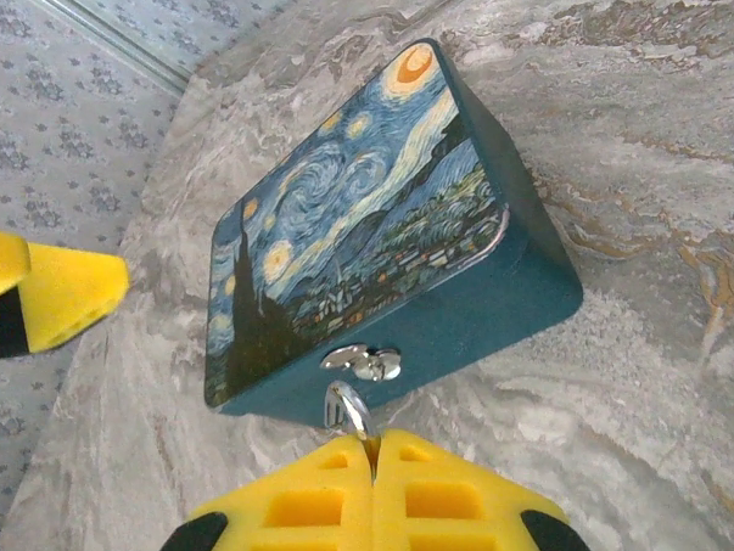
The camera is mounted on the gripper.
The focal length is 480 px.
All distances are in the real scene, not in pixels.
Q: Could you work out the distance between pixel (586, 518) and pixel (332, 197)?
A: 16.4 cm
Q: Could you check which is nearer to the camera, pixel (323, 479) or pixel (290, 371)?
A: pixel (323, 479)
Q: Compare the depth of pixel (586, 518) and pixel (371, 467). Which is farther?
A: pixel (586, 518)
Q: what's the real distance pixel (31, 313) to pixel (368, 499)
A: 20.0 cm
